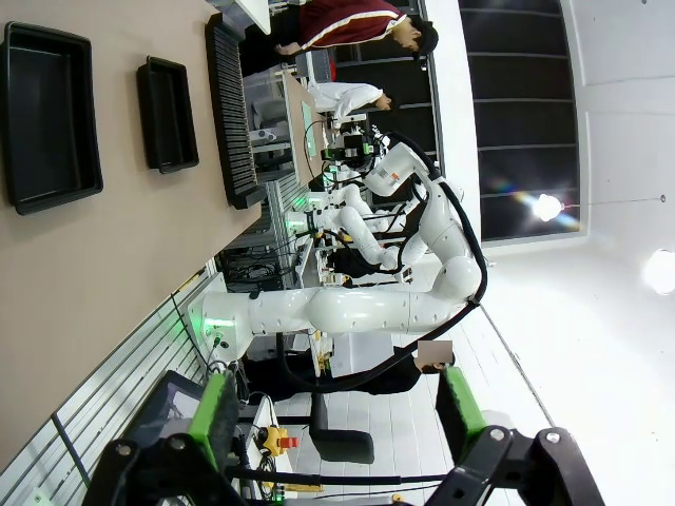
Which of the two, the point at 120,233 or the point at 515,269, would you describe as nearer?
the point at 120,233

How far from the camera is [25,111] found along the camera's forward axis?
0.27 meters

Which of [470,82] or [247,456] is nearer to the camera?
[247,456]

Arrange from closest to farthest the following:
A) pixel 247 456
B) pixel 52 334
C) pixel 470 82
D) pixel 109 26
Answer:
pixel 52 334
pixel 109 26
pixel 247 456
pixel 470 82

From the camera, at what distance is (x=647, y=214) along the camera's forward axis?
11.025ft

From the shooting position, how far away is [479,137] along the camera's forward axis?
4.77 m

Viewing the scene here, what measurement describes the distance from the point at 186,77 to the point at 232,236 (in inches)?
15.22

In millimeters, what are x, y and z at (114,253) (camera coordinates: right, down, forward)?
(-289, -7, 436)

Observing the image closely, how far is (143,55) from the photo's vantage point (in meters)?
0.50

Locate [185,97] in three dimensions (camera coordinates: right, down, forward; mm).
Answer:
(-274, -290, 607)

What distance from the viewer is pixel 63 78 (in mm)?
321

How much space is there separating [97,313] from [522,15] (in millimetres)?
5840

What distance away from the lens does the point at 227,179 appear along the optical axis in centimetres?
85.0

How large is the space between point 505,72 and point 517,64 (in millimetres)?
223

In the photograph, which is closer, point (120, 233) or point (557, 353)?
point (120, 233)

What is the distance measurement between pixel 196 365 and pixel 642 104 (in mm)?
4796

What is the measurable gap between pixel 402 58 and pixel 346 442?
15.198ft

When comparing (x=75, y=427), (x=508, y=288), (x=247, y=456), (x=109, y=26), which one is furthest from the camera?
(x=508, y=288)

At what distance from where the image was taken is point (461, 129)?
4734 mm

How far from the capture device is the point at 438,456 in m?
2.22

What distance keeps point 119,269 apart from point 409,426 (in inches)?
99.80

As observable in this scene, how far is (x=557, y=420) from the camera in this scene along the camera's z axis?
2346 millimetres

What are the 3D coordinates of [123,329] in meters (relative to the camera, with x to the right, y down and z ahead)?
(-0.278, 0.093, 0.438)
